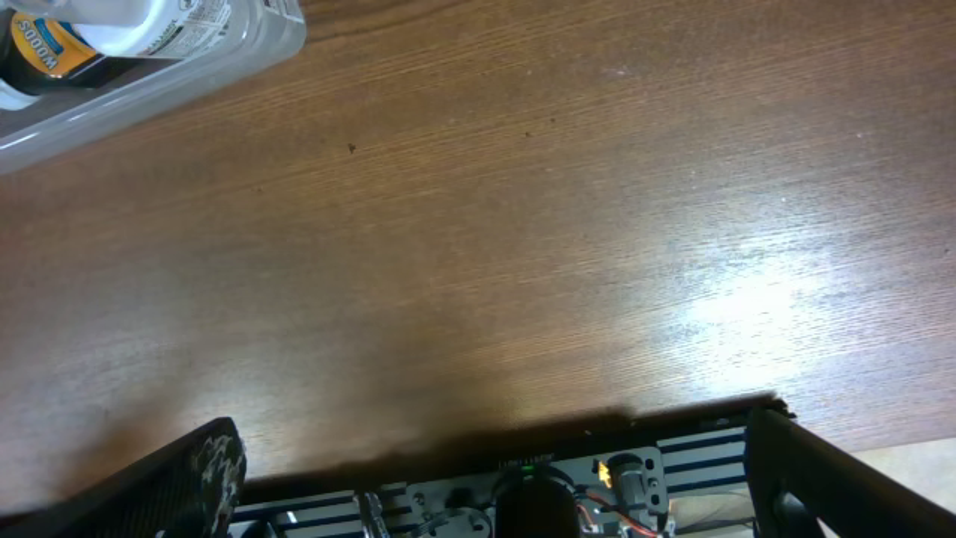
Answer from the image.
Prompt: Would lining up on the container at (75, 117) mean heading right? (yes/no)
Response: No.

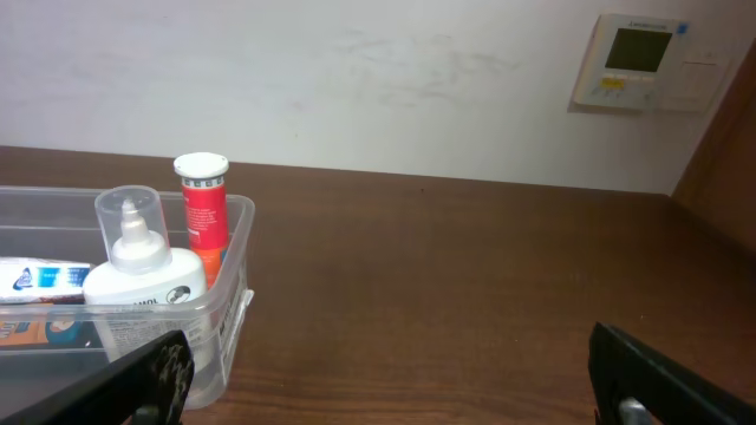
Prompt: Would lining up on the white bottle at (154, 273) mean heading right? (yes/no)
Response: No.

